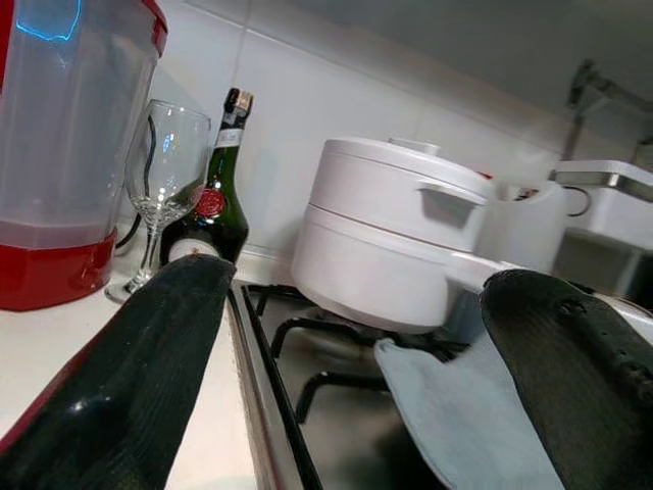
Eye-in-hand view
[INFO] estimated depth of the spot at pixel (x=148, y=368): 60 millimeters
[INFO] the spot at pixel (x=26, y=364) depth value: 274 millimeters
[INFO] the spot at pixel (x=39, y=341) distance to camera: 306 millimeters
[INFO] the spot at pixel (x=105, y=219) distance to camera: 394 millimeters
[INFO] closest between the spot at pixel (x=442, y=386) and the spot at pixel (x=579, y=212): the spot at pixel (x=442, y=386)
[INFO] camera range to the spot at pixel (x=311, y=42): 592 millimeters
